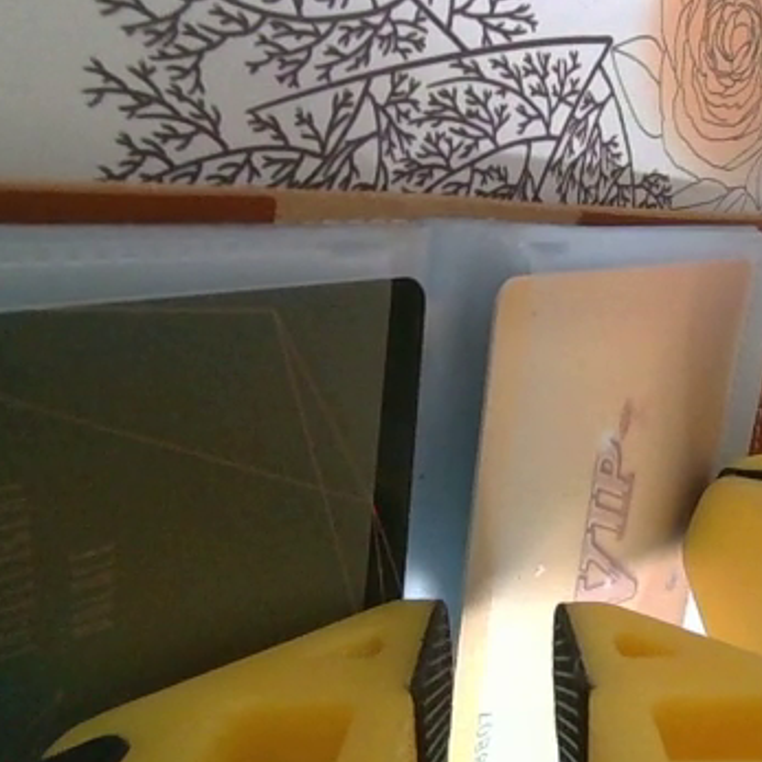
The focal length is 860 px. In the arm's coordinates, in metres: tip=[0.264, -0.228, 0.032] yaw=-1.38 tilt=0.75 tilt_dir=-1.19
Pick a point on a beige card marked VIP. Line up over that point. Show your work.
Beige card marked VIP: pixel (600, 435)
Where the gripper would land: (459, 609)
Offset right in the image ≈ 0.024 m
Offset up in the image ≈ 0.014 m
Image right, in the arm's axes = (cos(yaw), sin(yaw)) = (cos(-1.38), sin(-1.38)) = (0.190, -0.982)
Image up, in the arm's axes = (-sin(yaw), cos(yaw)) = (0.982, 0.190)
Move = offset right × image right + offset up × image up = 0.024 × (0.190, -0.982) + 0.014 × (0.982, 0.190) = (0.018, -0.021) m
Target = tip + move = (0.264, -0.228) + (0.018, -0.021) = (0.282, -0.249) m
Length of the move = √(0.018² + (-0.021)²) = 0.028 m
Lined up to begin with (within 0.02 m)? 0.028 ≥ 0.02, so no
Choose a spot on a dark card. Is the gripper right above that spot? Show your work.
Dark card: pixel (84, 501)
Where the gripper would land: (459, 609)
Offset right in the image ≈ -0.038 m
Offset up in the image ≈ 0.030 m
Image right, in the arm's axes = (cos(yaw), sin(yaw)) = (cos(-1.38), sin(-1.38)) = (0.190, -0.982)
Image up, in the arm's axes = (-sin(yaw), cos(yaw)) = (0.982, 0.190)
Move = offset right × image right + offset up × image up = -0.038 × (0.190, -0.982) + 0.030 × (0.982, 0.190) = (0.022, 0.043) m
Target = tip + move = (0.264, -0.228) + (0.022, 0.043) = (0.286, -0.185) m
Length of the move = √(0.022² + 0.043²) = 0.048 m
Lined up (within 0.02 m)? 0.048 ≥ 0.02, so no
